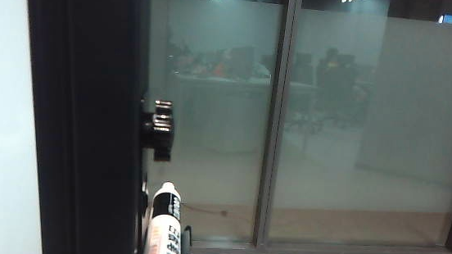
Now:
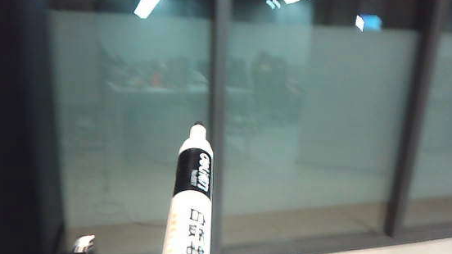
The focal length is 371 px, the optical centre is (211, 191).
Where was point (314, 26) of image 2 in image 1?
[388, 22]
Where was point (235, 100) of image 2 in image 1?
[297, 94]
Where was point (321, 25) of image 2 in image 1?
[396, 19]
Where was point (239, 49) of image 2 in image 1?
[307, 43]
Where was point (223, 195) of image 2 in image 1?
[276, 188]
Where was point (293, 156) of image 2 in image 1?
[353, 157]
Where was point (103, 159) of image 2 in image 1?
hidden
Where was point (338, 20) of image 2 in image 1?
[416, 16]
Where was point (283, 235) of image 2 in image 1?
[334, 237]
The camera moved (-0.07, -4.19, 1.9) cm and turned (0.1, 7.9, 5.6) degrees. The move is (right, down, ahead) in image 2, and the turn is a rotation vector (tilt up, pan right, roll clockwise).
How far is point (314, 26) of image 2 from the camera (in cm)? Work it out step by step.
In image 1: (388, 22)
Lens distortion: small
Corrected for the turn = (388, 22) rotated by (-0.1, -7.9, -5.6) degrees = (313, 18)
Shift in y = 18 - 26 = -8 px, too small to triangulate
Estimated depth: about 159.1 cm
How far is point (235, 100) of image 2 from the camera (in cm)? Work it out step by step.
In image 1: (297, 94)
Lens distortion: small
Corrected for the turn = (297, 94) rotated by (-0.1, -7.9, -5.6) degrees = (235, 91)
Shift in y = 91 - 100 = -9 px, too small to triangulate
Estimated depth: about 161.8 cm
